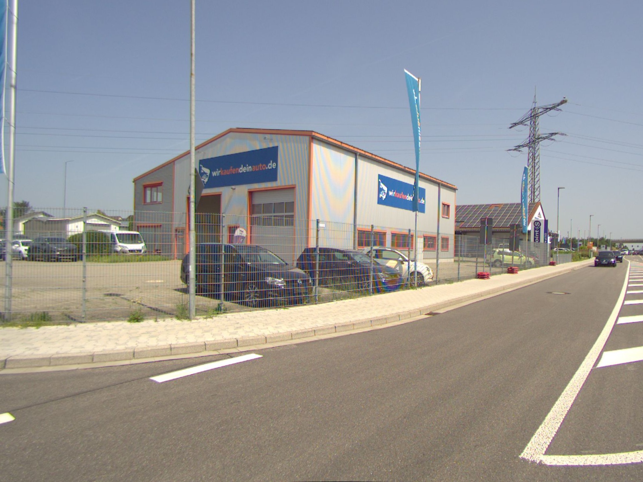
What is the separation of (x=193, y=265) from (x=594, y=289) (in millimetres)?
14224

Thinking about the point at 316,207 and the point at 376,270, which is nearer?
the point at 376,270

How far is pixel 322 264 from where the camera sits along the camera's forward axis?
10208mm

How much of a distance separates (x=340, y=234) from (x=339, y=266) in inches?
560

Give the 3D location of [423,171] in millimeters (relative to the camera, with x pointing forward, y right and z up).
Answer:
(34621, 9044, 5897)

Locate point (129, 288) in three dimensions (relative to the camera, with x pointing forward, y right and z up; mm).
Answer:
(12303, -5816, -1390)

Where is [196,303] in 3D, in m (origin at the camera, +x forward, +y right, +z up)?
(9.85, -3.06, -1.46)

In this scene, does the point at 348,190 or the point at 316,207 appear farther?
the point at 348,190

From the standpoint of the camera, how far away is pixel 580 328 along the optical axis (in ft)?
24.3

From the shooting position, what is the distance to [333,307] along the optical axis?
30.4ft

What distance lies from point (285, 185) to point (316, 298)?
13.4 meters

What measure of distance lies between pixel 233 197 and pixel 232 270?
18.6 metres

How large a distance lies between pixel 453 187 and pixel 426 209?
264 inches

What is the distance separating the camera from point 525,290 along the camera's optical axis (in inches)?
572

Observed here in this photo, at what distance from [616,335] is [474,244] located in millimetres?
13273

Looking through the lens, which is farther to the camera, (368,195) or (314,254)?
(368,195)

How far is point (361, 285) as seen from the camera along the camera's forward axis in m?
11.7

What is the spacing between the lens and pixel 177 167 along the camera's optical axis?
30.7 m

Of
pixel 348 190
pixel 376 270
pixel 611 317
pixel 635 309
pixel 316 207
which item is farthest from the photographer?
pixel 348 190

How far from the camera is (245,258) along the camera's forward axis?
885 cm

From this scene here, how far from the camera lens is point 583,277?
20313 mm

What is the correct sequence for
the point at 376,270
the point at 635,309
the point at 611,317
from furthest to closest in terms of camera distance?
the point at 376,270 → the point at 635,309 → the point at 611,317

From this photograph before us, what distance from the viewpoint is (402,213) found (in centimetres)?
3147
